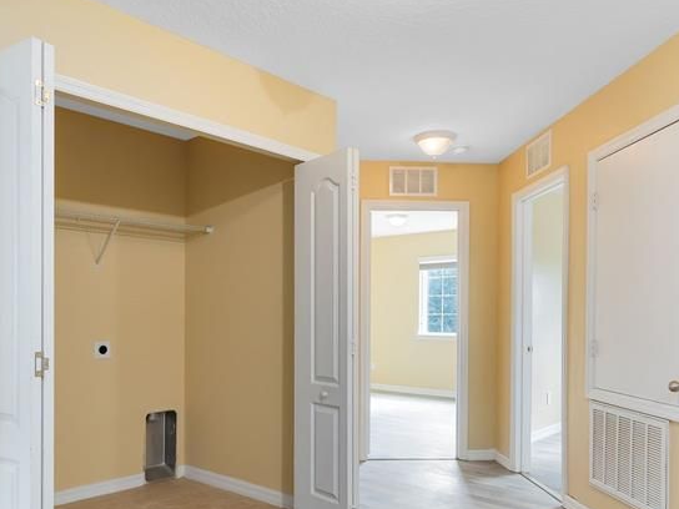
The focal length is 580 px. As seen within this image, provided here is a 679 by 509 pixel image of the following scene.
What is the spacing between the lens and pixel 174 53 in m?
2.94

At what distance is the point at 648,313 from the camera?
10.3 feet

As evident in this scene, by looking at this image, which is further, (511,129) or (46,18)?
(511,129)

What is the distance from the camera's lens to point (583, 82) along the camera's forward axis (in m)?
3.63

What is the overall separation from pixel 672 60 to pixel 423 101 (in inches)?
54.3

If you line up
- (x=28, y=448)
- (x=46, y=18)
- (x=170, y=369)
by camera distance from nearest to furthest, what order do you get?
(x=28, y=448) < (x=46, y=18) < (x=170, y=369)

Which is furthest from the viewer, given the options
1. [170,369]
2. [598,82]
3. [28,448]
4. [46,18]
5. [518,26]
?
[170,369]

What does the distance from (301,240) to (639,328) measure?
76.4 inches

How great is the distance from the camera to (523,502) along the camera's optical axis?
3971 millimetres

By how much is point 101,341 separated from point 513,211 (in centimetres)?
346

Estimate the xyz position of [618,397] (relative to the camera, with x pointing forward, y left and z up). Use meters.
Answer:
(3.33, -1.58, -0.83)

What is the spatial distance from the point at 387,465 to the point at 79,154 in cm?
352

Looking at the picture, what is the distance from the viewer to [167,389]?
439 cm

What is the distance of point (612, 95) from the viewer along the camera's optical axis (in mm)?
3608

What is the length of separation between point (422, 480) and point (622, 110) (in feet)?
9.66

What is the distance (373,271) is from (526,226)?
17.0ft

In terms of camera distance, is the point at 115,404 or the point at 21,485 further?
the point at 115,404

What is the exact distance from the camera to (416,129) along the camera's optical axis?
14.7 ft

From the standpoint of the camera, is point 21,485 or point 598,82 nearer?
point 21,485

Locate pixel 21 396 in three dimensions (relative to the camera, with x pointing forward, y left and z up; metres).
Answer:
(1.86, 1.07, -0.48)

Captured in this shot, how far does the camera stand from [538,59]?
10.8ft

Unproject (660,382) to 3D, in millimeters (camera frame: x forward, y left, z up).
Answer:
(2986, -1623, -661)

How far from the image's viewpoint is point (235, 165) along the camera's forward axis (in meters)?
4.28
